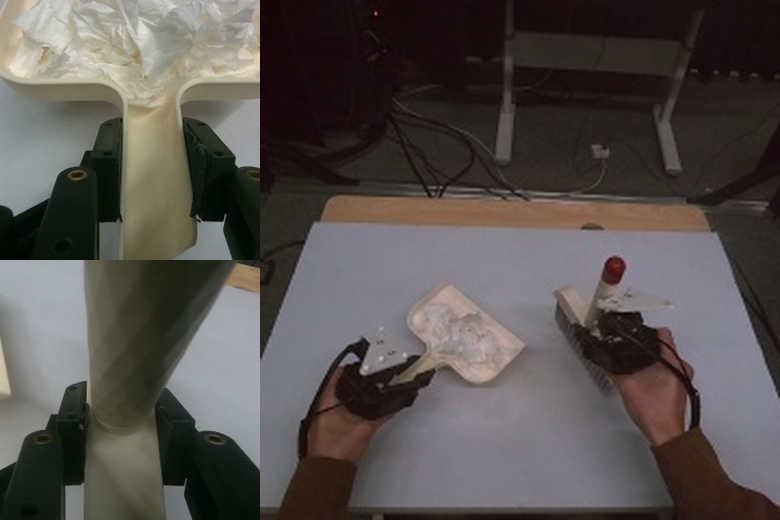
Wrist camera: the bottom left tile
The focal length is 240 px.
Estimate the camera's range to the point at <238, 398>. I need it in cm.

24.4 cm.

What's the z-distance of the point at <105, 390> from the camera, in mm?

67 mm.

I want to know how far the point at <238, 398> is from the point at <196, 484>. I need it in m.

0.192 m.

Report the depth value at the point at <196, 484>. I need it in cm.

7.2 cm.

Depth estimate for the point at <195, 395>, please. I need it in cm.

23.9 cm.

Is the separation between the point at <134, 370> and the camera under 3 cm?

No.

